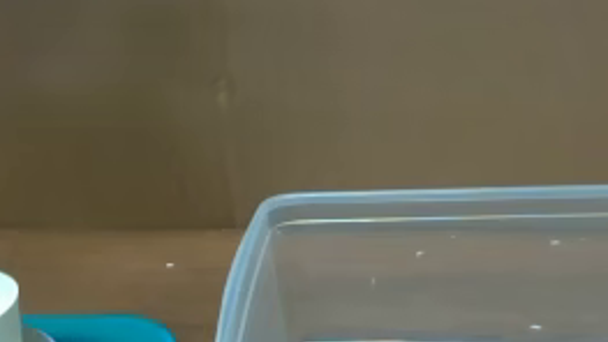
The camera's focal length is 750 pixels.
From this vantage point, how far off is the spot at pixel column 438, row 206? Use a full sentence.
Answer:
The estimated depth of the spot at pixel column 438, row 206 from the camera is 42.7 cm.
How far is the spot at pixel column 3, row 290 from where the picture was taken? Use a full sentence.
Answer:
The range from the camera to the spot at pixel column 3, row 290 is 36.0 cm.
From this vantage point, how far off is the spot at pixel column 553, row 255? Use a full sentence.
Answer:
Seen from the camera, the spot at pixel column 553, row 255 lies at a depth of 43.3 cm.
